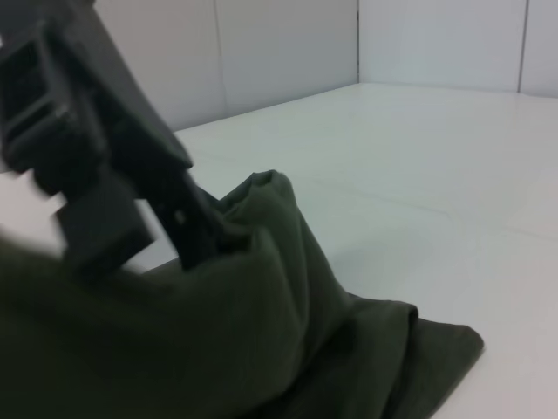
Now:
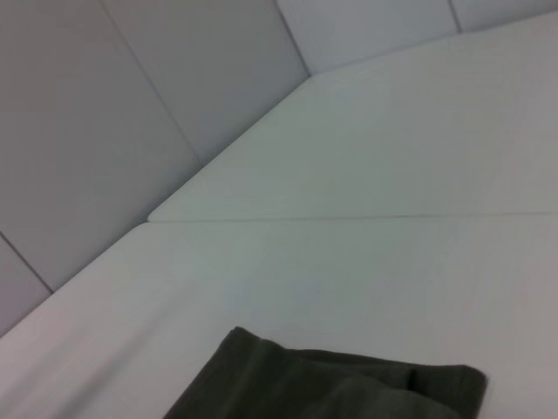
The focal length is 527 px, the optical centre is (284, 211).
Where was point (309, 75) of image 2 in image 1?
[358, 81]
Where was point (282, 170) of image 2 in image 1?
[310, 140]
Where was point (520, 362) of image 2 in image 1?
[523, 345]
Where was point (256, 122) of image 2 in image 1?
[293, 100]
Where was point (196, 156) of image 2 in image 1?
[227, 103]
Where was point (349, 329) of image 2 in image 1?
[347, 273]
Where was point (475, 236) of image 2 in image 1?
[498, 240]
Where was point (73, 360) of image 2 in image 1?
[44, 220]
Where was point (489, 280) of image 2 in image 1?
[505, 275]
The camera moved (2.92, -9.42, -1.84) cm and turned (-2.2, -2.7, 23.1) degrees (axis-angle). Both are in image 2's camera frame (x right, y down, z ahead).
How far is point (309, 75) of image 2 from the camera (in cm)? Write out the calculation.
Match in image 1: (358, 81)
Lens distortion: small
Corrected for the turn = (358, 81) rotated by (2.2, 2.7, -23.1) degrees = (322, 35)
Parallax in y = 35 − 75 = -40 px
Pixels from centre = 35 − 211 = -176 px
Depth = (focal length × move down − pixels from centre × move ahead) / parallax = (527 × (-9.42) − (-176) × (-1.84)) / (-40) = (-4964.34 − 323.84) / (-40) = -5288.18 / (-40) = 132.2 cm
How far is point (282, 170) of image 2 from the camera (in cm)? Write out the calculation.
Match in image 1: (310, 140)
Lens distortion: small
Corrected for the turn = (310, 140) rotated by (2.2, 2.7, -23.1) degrees = (300, 110)
Parallax in y = 110 − 170 = -60 px
Pixels from centre = 110 − 211 = -101 px
Depth = (focal length × move down − pixels from centre × move ahead) / parallax = (527 × (-9.42) − (-101) × (-1.84)) / (-60) = (-4964.34 − 185.84) / (-60) = -5150.18 / (-60) = 85.8 cm
